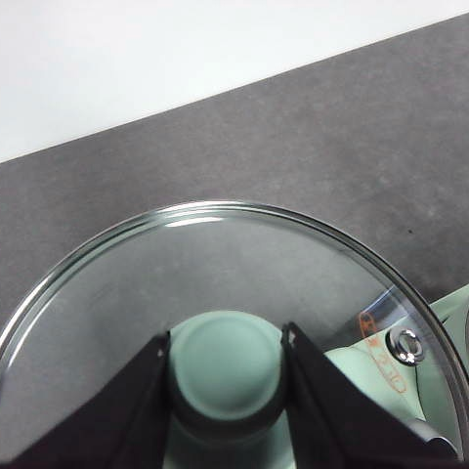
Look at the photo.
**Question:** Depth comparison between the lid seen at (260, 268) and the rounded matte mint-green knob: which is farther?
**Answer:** The lid

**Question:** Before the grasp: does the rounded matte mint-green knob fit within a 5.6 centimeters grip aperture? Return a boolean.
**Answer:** True

